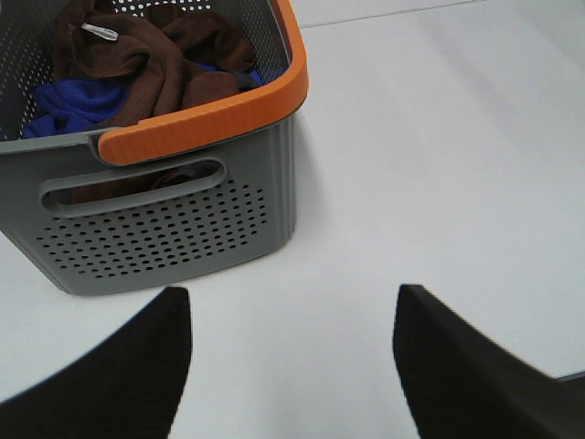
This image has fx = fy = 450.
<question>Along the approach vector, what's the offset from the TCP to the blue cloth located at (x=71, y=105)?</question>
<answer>35.9 cm</answer>
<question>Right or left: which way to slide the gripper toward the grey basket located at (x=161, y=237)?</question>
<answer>left</answer>
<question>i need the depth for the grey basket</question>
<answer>35.4 cm</answer>
